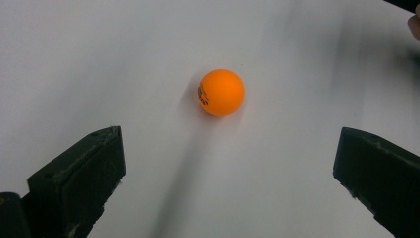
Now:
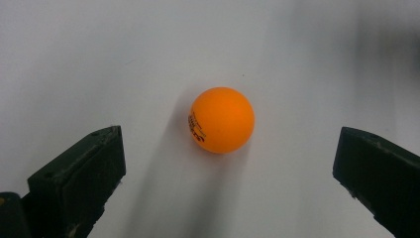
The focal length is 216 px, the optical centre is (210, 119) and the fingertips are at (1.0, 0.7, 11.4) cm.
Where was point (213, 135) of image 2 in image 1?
[214, 101]
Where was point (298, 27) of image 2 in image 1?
[290, 28]
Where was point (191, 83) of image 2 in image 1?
[201, 68]
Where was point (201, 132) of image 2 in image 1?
[206, 98]
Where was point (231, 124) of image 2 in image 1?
[227, 93]
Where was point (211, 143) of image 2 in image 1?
[212, 106]
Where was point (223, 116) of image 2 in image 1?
[221, 87]
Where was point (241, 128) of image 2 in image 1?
[235, 98]
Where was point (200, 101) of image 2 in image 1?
[207, 78]
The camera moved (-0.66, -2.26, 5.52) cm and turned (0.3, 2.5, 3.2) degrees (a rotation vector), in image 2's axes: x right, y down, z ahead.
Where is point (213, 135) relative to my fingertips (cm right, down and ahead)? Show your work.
Same point in image 1: (214, 101)
Lens distortion: small
Without the rotation = (214, 101) rotated by (-0.3, -2.5, -3.2) degrees = (204, 102)
Parallax in y = 102 − 135 = -33 px
Pixels from centre = 102 − 119 = -17 px
Depth = (focal length × move down − pixels from centre × move ahead) / parallax = (216 × (-2.26) − (-17) × 5.52) / (-33) = (-488.16 − (-93.84)) / (-33) = -394.32 / (-33) = 11.9 cm
Right of the camera = (x − centre x) × depth / focal length = (213 − 210) × 11.9 / 216 = 0.2 cm
Down from the camera = (y − centre y) × depth / focal length = (135 − 119) × 11.9 / 216 = 0.9 cm
Offset = (right, down, depth) − fingertips = (0.2, 0.9, 11.9) − (1.0, 0.7, 11.4) = (-0.8, 0.2, 0.5) cm
If I closed now, would that point be between the fingertips? yes
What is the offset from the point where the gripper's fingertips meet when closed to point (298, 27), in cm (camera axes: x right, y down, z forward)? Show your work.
Same point in image 1: (290, 28)
Lens distortion: small
Without the rotation = (290, 28) rotated by (-0.3, -2.5, -3.2) degrees = (274, 27)
Parallax in x = 274 − 298 = -24 px
Pixels from centre = 274 − 210 = 64 px
Depth = (focal length × move right − pixels from centre × move ahead) / parallax = (216 × (-0.66) − 64 × 5.52) / (-24) = (-142.56 − 353.28) / (-24) = -495.84 / (-24) = 20.7 cm
Right of the camera ≈ 8.6 cm
Down from the camera ≈ -8.9 cm
Offset = (right, down, depth) − fingertips = (8.6, -8.9, 20.7) − (1.0, 0.7, 11.4) = (7.6, -9.6, 9.3) cm
If I closed now, would that point be between the fingertips? no
